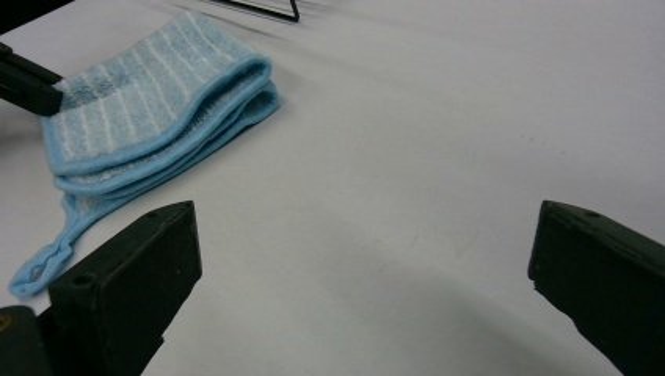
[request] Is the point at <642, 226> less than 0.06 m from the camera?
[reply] No
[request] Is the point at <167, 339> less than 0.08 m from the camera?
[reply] No
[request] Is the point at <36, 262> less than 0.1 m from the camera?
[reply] No
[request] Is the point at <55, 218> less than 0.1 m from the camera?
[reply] No
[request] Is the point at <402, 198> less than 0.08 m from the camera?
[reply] No
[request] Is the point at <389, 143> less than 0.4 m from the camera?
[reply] Yes
